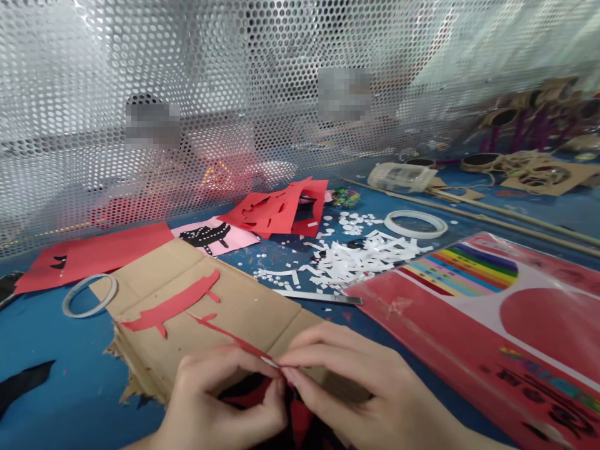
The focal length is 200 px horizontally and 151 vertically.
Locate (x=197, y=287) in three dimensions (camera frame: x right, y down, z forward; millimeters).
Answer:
(-153, 129, 274)

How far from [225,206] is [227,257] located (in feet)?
0.719

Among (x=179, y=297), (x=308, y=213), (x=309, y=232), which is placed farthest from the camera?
(x=308, y=213)

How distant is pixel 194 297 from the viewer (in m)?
0.259

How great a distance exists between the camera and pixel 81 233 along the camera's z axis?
1.078 feet

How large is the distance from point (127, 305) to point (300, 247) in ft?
1.017

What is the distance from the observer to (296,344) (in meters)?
0.160

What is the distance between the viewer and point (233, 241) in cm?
37.2

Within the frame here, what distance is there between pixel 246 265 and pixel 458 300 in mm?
276

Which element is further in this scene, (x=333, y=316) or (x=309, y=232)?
(x=309, y=232)

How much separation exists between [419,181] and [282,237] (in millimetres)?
366

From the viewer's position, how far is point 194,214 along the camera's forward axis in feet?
1.496

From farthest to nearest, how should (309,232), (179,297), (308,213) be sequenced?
(308,213), (309,232), (179,297)

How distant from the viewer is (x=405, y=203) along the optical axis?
56.1cm

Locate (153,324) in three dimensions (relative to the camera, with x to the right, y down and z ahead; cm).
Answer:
(-18.7, 17.6, 21.7)

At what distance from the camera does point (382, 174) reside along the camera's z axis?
58.1cm

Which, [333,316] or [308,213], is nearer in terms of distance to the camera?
[333,316]

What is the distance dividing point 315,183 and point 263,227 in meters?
0.149

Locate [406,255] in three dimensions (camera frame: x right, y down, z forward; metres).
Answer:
(0.161, 0.065, 0.399)

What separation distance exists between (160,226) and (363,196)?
52.1 centimetres

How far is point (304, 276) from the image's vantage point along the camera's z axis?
32.9 centimetres

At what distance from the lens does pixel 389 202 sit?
560mm
